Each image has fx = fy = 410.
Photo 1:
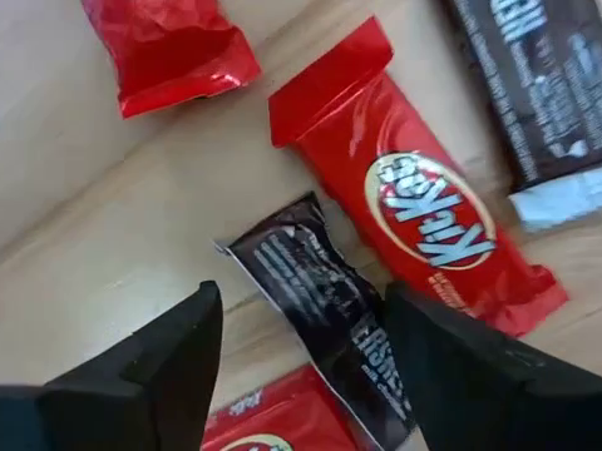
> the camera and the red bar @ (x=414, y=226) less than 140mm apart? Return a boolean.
true
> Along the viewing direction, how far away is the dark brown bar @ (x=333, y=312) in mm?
112mm
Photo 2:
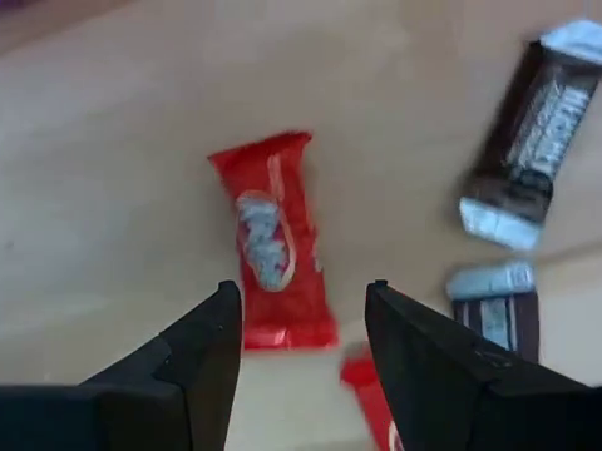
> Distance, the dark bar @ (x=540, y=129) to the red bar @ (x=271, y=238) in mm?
100mm
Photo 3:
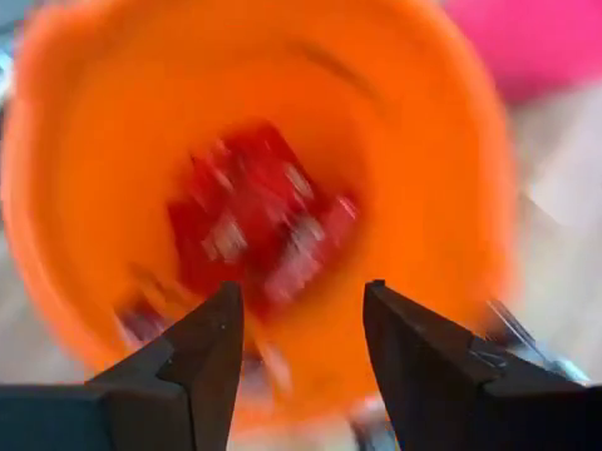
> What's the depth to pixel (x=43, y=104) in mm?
130mm
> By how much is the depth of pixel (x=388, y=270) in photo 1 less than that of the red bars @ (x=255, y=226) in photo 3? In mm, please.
101mm
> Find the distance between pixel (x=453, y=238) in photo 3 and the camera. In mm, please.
149mm
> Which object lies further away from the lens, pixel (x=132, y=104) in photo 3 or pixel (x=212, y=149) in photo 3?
pixel (x=212, y=149) in photo 3
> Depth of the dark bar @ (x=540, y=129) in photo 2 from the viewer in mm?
146mm
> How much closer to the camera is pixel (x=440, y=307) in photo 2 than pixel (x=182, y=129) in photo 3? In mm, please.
41mm
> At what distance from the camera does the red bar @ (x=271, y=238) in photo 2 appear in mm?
146mm
